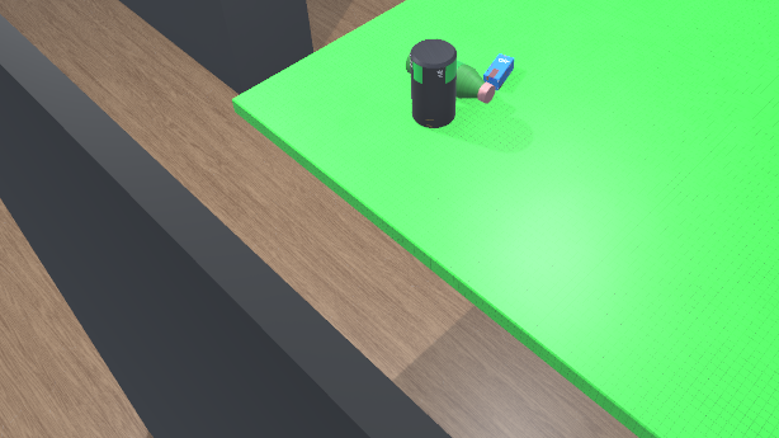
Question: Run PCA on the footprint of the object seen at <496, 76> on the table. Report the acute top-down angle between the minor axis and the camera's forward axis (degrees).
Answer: 60

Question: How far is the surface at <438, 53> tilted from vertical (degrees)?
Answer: 90

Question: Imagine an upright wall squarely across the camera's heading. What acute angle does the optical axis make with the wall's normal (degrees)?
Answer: 51

